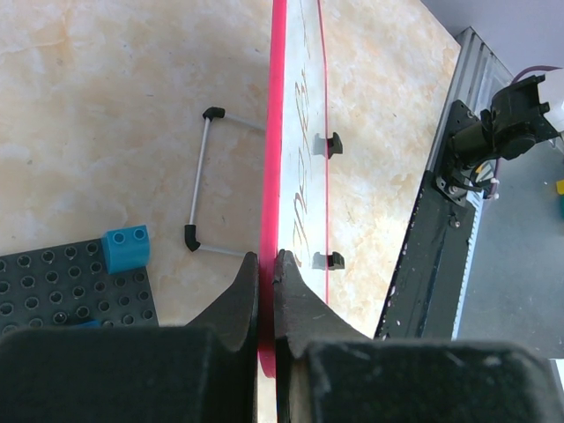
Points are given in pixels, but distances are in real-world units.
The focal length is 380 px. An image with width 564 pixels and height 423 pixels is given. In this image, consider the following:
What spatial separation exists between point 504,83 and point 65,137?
0.82 metres

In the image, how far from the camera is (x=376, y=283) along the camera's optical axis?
18.91 inches

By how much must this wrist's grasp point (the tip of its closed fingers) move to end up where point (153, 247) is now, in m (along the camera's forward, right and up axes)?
(0.195, -0.113, -0.013)

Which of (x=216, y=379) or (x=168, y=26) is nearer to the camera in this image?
(x=216, y=379)

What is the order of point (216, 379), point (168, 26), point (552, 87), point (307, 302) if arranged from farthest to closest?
point (552, 87) > point (168, 26) > point (307, 302) > point (216, 379)

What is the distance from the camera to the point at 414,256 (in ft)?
1.72

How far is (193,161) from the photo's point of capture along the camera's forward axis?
38.6 centimetres

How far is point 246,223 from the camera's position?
1.316 feet

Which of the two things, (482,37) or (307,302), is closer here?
(307,302)

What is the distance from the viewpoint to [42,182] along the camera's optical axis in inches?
12.17

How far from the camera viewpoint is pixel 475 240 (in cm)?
60.6

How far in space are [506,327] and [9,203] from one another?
66.4 cm

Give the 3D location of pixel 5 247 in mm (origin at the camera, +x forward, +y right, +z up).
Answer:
(285, -214, -28)

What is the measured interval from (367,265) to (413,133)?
242mm

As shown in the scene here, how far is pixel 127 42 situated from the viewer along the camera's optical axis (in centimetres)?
37.9

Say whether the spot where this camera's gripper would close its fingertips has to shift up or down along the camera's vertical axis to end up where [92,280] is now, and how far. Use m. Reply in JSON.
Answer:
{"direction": "down", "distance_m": 0.037}

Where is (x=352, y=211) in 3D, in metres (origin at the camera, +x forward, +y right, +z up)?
(0.487, 0.088, 0.000)

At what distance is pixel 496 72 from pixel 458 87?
0.17 m

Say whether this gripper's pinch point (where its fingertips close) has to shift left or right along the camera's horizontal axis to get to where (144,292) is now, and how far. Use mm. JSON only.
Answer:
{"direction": "left", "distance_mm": 113}

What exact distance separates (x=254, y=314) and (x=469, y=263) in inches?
22.61

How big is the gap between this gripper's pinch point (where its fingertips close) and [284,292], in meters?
0.04

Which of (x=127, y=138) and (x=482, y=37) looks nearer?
(x=127, y=138)

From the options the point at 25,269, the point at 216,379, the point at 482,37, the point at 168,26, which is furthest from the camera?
the point at 482,37

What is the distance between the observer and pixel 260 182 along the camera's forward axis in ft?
1.39

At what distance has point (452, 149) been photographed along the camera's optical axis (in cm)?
60.9

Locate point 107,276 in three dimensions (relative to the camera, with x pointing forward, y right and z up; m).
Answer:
(0.309, -0.144, -0.054)

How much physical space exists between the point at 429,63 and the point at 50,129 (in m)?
0.60
